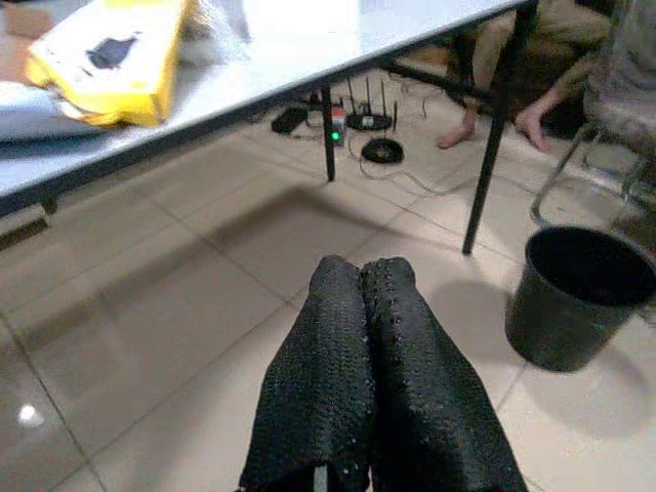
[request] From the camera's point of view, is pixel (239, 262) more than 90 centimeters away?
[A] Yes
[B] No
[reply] [A]
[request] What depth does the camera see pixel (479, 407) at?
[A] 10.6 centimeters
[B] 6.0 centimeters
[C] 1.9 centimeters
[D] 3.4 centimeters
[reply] [B]
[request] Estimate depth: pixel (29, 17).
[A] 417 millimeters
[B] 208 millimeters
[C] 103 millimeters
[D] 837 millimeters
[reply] [A]
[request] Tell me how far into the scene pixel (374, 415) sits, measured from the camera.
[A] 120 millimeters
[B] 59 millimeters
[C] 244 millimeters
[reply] [B]
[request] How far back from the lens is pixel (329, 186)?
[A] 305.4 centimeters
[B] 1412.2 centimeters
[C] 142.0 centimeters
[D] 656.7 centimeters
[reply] [C]
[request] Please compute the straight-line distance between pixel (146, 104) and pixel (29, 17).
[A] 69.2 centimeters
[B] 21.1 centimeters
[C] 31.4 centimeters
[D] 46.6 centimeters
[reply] [B]
